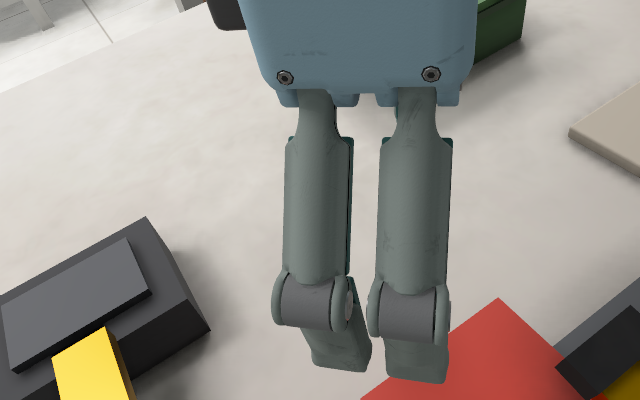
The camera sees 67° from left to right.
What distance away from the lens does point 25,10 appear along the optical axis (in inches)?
118.31

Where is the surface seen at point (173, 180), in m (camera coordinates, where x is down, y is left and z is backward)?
(-0.021, 0.154, -0.508)

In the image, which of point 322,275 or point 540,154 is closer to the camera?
point 322,275

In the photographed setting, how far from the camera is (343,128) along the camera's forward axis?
0.52 metres

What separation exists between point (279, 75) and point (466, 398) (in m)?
0.18

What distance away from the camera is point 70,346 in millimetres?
335

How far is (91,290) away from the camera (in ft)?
1.16

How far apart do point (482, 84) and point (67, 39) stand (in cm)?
271.0

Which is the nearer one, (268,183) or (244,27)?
(244,27)

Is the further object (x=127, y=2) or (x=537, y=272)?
(x=127, y=2)

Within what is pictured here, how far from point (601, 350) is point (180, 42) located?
66.9cm

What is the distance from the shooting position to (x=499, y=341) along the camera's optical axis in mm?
239

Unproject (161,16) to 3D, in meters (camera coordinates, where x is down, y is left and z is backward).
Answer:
(-0.990, 0.855, -2.601)

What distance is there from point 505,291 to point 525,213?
0.08 metres

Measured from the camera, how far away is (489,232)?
396 mm

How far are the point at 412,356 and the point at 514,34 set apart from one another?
0.52 meters

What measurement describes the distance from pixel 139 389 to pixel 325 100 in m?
0.32

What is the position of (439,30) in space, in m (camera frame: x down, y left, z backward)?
(-0.034, -0.024, -0.098)

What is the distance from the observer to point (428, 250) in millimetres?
118

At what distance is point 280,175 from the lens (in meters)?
0.48

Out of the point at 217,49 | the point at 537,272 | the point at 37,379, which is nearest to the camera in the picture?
the point at 37,379

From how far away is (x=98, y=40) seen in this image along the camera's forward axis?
100.12 inches

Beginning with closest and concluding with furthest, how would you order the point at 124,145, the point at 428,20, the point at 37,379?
the point at 428,20 → the point at 37,379 → the point at 124,145
